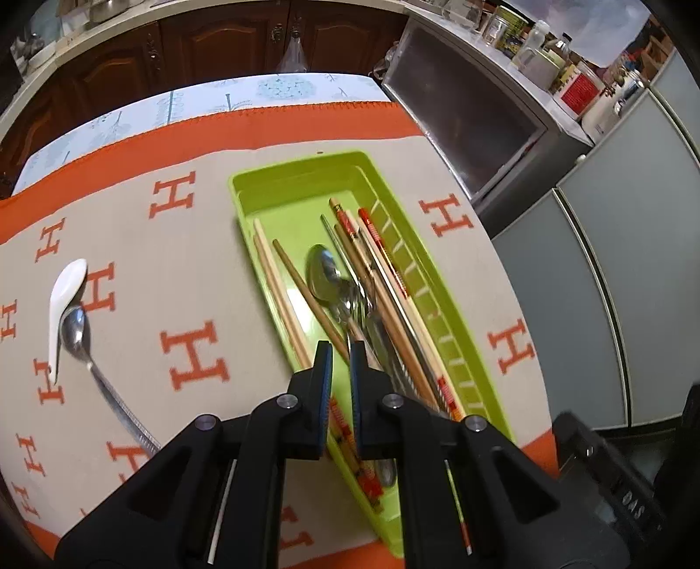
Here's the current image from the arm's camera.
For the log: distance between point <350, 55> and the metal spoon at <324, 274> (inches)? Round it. 34 inches
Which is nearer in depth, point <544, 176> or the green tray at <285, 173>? the green tray at <285, 173>
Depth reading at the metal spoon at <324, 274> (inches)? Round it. 8 inches
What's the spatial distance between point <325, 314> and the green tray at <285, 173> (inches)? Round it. 5 inches
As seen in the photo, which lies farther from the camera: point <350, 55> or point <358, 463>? point <350, 55>
